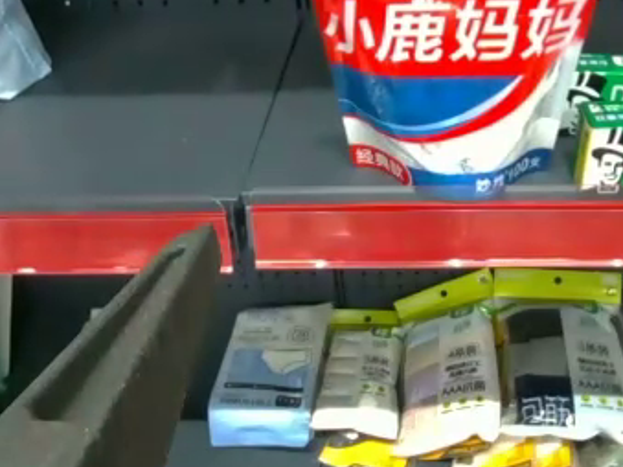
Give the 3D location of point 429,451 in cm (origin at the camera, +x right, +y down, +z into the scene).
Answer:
(12.9, 24.2, 64.7)

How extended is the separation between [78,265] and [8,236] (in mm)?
44

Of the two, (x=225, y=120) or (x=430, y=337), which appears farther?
(x=430, y=337)

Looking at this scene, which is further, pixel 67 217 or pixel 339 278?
pixel 339 278

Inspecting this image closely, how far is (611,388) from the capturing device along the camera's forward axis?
0.619m

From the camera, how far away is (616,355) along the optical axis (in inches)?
26.31

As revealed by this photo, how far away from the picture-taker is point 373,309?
2.669ft

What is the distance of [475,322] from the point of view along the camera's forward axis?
70.8cm

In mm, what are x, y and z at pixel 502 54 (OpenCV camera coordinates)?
(95, -90, 296)

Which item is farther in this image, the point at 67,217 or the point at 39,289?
the point at 39,289

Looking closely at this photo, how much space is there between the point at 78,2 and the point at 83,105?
184 millimetres

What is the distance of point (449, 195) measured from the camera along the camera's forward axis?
343mm

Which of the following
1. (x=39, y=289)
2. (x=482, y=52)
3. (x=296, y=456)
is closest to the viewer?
(x=482, y=52)

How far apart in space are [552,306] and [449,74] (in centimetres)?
47.5

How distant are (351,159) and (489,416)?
37.8cm

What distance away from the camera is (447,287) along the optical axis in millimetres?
751

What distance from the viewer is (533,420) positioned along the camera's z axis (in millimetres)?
601

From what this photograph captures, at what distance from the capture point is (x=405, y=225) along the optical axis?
0.351 metres

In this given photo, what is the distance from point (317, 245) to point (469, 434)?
14.85 inches

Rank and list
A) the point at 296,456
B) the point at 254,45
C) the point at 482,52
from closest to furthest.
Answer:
the point at 482,52 → the point at 254,45 → the point at 296,456

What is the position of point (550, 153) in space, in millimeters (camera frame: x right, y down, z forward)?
(142, -48, 348)

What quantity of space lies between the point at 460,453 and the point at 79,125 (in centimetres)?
49.4

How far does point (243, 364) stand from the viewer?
0.753m
